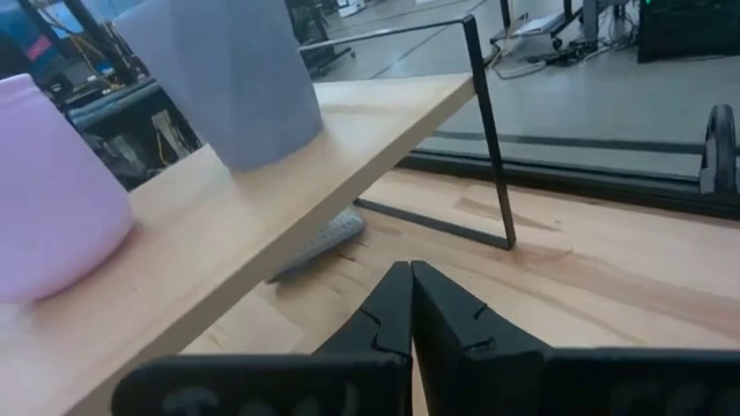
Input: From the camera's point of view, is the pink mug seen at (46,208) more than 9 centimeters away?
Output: yes
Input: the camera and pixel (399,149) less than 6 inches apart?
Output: no
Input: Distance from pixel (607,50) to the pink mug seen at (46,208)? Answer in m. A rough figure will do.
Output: About 2.90 meters.
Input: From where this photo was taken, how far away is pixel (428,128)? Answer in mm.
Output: The depth is 211 millimeters.
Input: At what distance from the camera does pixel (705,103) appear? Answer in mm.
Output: Around 1584 millimeters.
